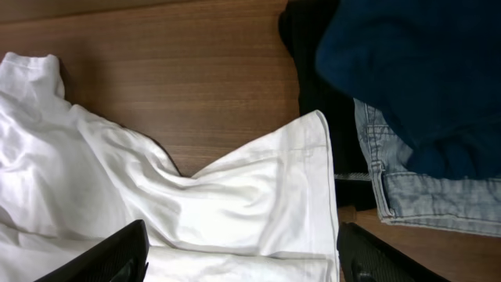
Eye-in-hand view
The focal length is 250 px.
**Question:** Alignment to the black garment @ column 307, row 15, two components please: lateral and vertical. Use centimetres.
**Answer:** 7 right; 8 up

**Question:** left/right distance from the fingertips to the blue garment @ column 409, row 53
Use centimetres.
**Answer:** 14 right

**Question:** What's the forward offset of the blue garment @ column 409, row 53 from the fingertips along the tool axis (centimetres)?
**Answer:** 15

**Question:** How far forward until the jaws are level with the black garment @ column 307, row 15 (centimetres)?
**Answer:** 28

